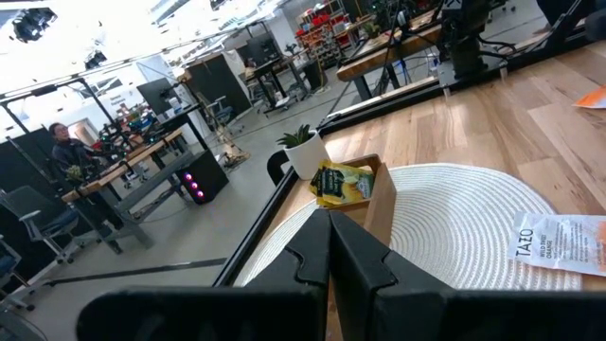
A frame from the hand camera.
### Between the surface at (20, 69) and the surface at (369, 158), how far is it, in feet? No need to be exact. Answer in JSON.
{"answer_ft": 17}

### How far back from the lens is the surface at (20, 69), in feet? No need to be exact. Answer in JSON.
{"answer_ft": 12}

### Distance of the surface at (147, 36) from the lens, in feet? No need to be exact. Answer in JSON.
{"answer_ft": 16}

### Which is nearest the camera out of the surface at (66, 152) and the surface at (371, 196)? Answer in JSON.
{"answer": "surface at (371, 196)"}

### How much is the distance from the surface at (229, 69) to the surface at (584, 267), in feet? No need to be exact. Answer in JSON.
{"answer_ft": 17}

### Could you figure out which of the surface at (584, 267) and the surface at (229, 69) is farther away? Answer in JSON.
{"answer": "surface at (229, 69)"}

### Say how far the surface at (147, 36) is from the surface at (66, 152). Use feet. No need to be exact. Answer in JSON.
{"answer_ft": 8}

